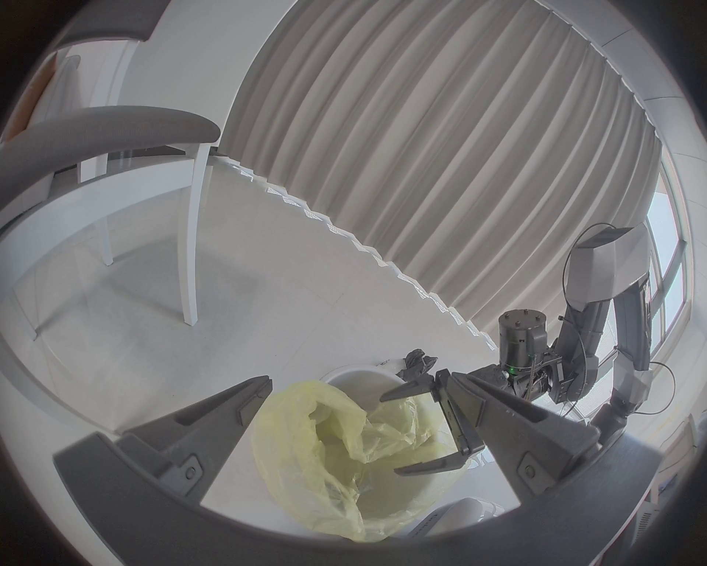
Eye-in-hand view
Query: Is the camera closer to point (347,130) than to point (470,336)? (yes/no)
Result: Yes.
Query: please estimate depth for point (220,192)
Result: 947 mm.
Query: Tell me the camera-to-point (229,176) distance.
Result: 1195 mm.
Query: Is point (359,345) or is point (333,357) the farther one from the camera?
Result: Point (359,345).
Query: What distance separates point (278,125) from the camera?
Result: 1149 mm.
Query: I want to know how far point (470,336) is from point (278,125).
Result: 2144 mm.
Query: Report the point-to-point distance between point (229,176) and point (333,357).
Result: 1523 mm.
